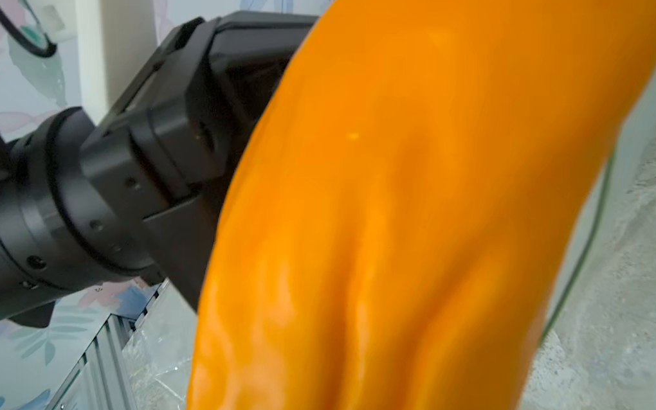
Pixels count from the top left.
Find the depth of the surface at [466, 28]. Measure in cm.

5cm

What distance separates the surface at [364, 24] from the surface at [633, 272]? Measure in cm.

30cm

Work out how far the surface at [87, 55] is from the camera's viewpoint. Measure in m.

0.11m

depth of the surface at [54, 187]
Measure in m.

0.13m

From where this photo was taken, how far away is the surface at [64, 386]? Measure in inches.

27in

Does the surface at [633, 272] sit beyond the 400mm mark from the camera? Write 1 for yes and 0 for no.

0

